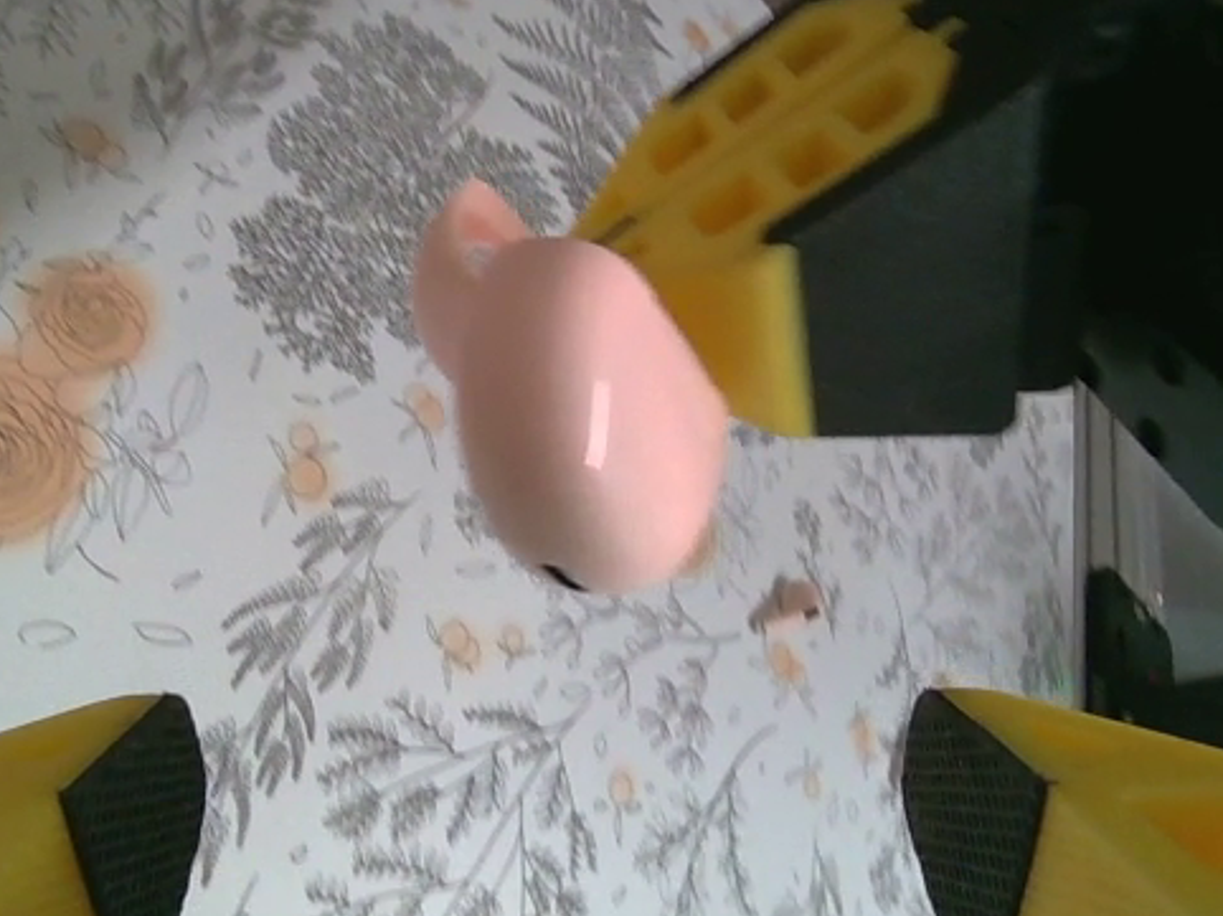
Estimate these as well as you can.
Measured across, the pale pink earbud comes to 3 cm.
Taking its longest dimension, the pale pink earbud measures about 6 cm.
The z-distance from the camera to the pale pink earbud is 11 cm.
